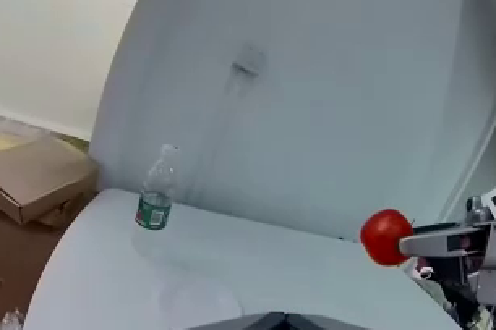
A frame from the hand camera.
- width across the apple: 61 mm.
